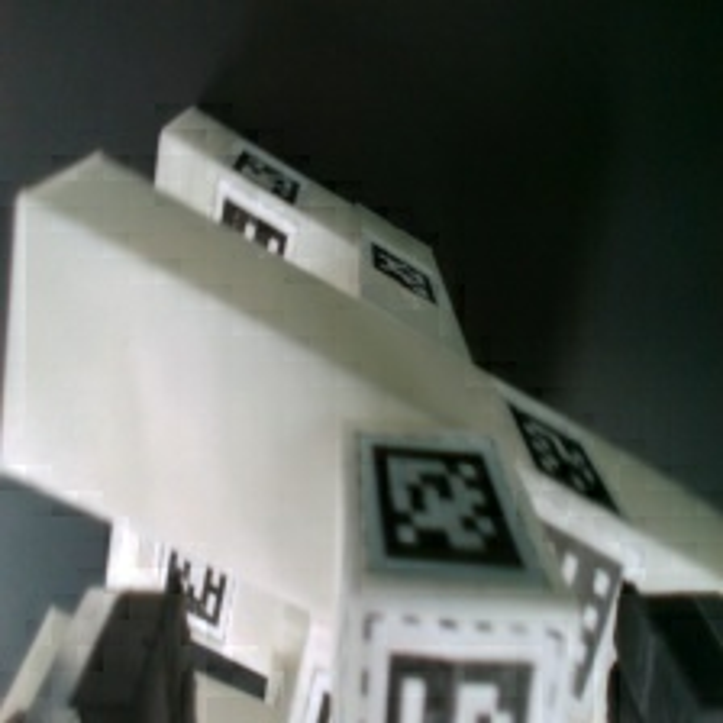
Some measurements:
Between the spot at pixel [463, 563] and the spot at pixel [282, 408], the nearer to the camera turns out to be the spot at pixel [463, 563].
In the depth comparison of the spot at pixel [198, 321] and the spot at pixel [492, 85], the closer one is the spot at pixel [198, 321].
The Euclidean distance from the spot at pixel [282, 408] to the spot at pixel [198, 321] measures 2 centimeters.
Compared with the spot at pixel [143, 230], the spot at pixel [8, 634] is farther from the lens by 12 centimeters.
